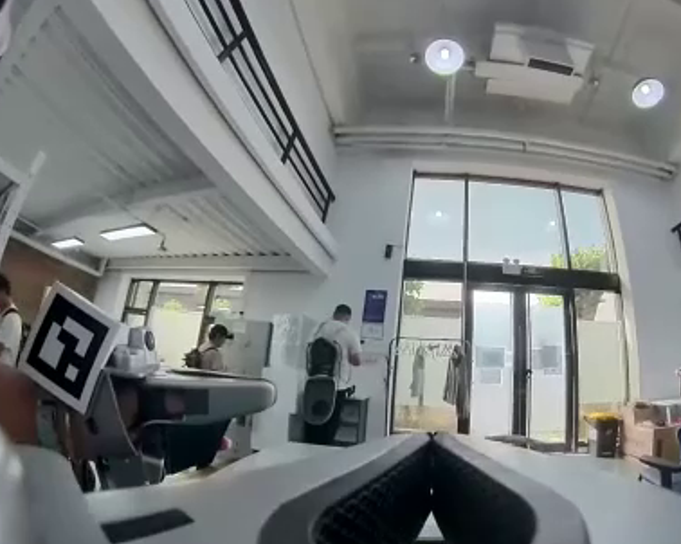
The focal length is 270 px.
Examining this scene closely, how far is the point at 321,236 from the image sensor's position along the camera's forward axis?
361.3 cm

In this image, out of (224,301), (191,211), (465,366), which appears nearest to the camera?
(465,366)

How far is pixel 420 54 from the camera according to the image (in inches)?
142.01

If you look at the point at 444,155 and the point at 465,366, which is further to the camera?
the point at 444,155

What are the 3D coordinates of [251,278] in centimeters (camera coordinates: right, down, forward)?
(-137.2, 8.3, 437.9)

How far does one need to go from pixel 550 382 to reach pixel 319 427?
2.981 metres

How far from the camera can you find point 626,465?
142.3 centimetres

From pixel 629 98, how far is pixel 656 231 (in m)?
2.494

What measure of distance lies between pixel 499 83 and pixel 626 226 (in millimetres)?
2985

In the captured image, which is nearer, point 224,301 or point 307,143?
point 307,143

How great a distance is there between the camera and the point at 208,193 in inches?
100.19

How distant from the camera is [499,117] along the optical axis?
13.028 ft

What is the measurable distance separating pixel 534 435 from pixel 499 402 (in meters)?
0.670

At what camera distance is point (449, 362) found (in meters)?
3.068

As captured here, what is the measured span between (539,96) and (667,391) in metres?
4.795

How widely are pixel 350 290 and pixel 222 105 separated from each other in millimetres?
2576

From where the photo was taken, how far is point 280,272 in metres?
4.245

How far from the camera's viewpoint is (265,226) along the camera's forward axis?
114.25 inches

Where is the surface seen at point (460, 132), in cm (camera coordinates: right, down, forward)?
(168.4, -220.9, 372.1)

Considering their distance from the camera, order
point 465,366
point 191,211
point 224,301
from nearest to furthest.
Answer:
1. point 465,366
2. point 191,211
3. point 224,301

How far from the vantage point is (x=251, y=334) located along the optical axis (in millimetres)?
3553

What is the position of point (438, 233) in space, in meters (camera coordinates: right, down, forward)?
(1.457, -0.620, 3.975)
